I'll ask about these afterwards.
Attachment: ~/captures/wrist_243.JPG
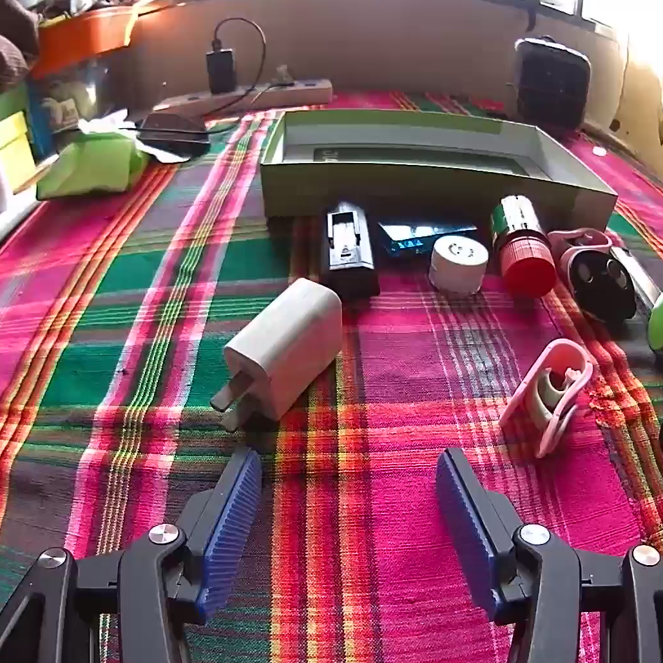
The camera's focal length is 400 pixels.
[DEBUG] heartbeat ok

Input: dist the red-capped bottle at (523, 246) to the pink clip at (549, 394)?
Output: 3.1 inches.
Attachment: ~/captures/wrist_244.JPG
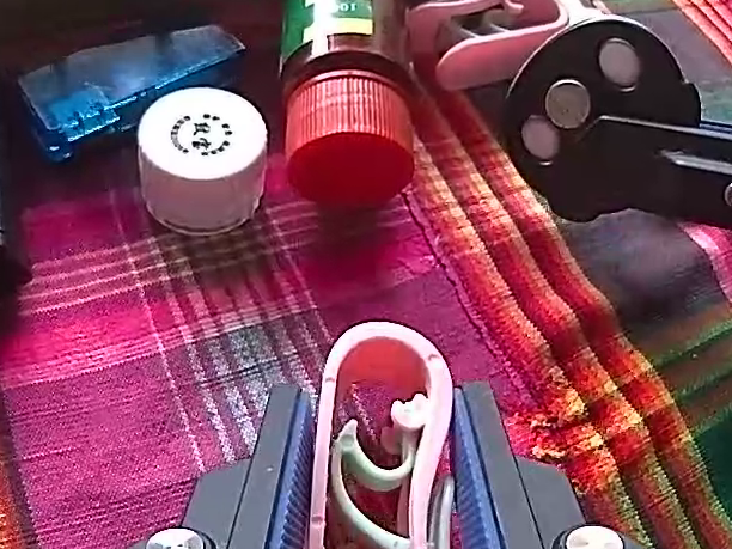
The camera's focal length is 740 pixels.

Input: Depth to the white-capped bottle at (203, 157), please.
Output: 5.7 inches.
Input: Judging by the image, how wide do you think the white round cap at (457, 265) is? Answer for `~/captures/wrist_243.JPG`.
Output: 1.1 inches.
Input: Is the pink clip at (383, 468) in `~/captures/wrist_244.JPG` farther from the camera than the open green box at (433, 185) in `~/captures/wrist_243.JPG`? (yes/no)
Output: No.
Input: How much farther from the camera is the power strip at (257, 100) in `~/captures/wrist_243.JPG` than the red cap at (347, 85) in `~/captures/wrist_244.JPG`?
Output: 11.7 inches.
